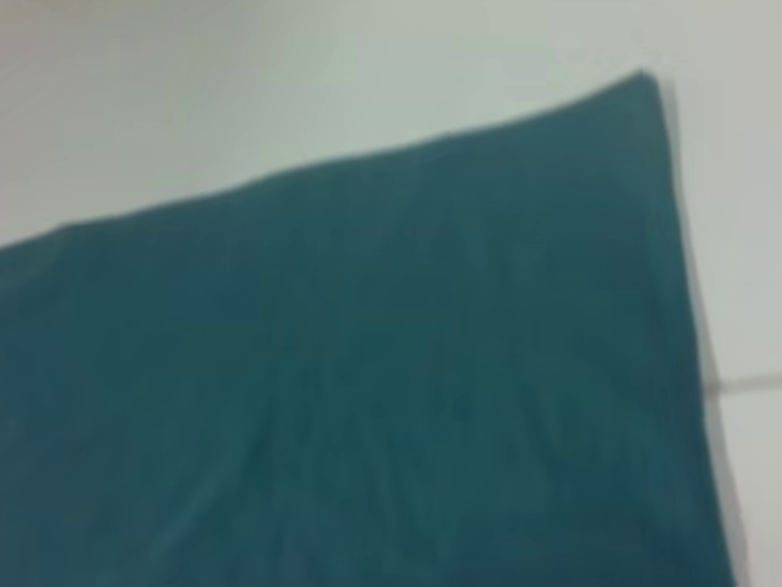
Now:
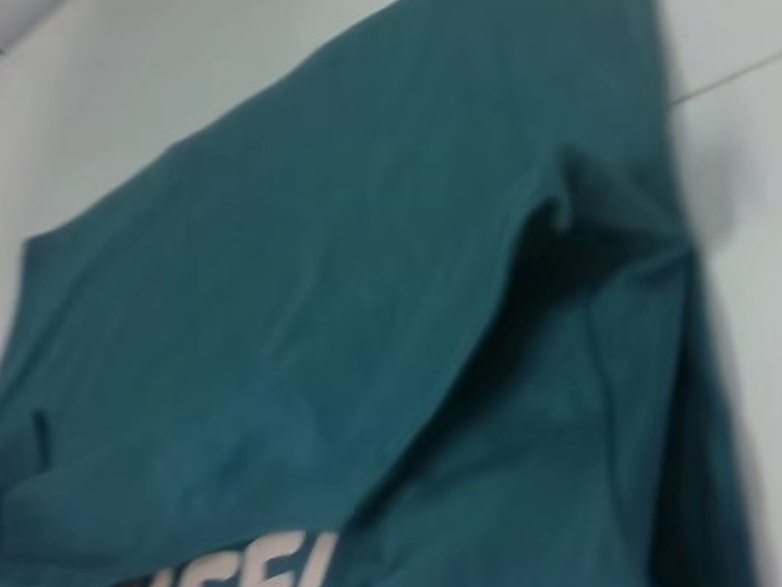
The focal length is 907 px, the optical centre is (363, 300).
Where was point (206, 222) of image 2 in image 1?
[95, 336]
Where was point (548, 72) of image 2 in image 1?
[553, 299]
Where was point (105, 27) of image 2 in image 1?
[0, 55]
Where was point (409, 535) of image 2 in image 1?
out of view
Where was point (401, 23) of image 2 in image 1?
[375, 179]
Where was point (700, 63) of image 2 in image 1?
[737, 351]
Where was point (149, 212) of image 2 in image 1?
[20, 297]
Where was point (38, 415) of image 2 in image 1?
out of view
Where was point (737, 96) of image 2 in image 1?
out of view
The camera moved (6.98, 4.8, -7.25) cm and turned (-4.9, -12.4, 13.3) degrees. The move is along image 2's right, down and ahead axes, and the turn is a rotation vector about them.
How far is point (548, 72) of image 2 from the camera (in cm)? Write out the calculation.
In image 1: (553, 299)
Lens distortion: small
Without the rotation = (553, 299) rotated by (4.9, 12.4, -13.3) degrees = (756, 147)
Disparity in x = 756 - 548 = 208 px
Pixels from centre = 756 - 363 = 393 px
Depth = (focal length × move right - pixels from centre × move ahead) / disparity = (907 × 6.98 - 393 × (-7.25)) / 208 = (6330.86 - (-2849.25)) / 208 = 9180.11 / 208 = 44.1 cm
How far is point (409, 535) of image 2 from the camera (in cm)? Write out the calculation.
In image 1: out of view, so can't triangulate
Depth ≈ 35.3 cm
